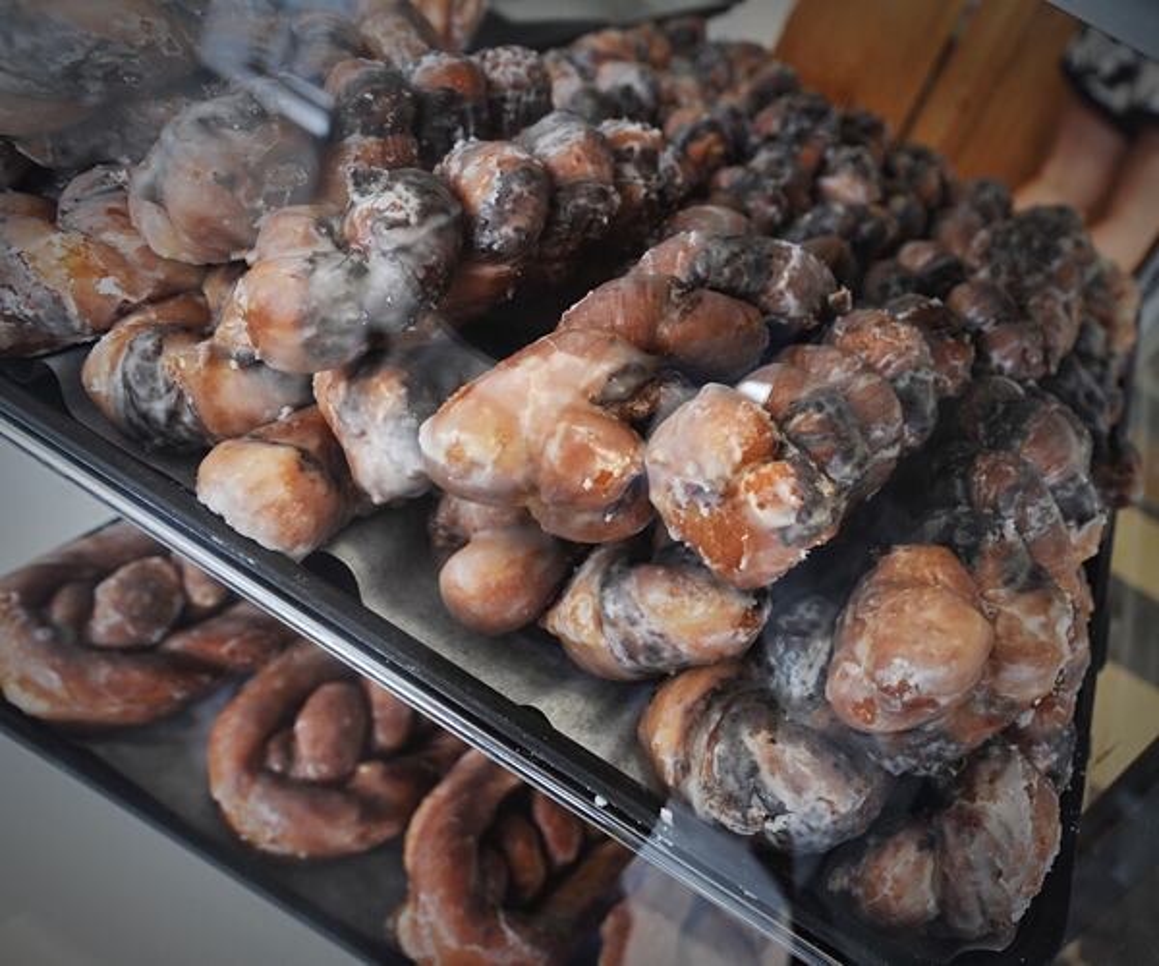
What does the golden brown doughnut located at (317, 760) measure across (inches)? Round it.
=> 4 inches wide.
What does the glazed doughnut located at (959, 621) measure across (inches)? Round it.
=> 3 inches wide.
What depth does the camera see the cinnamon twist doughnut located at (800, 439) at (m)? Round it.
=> Roughly 0.57 meters from the viewpoint.
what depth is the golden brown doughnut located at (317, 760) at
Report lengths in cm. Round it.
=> The golden brown doughnut located at (317, 760) sits about 76 centimeters away.
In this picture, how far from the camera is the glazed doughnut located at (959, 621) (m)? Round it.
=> 0.57 meters.
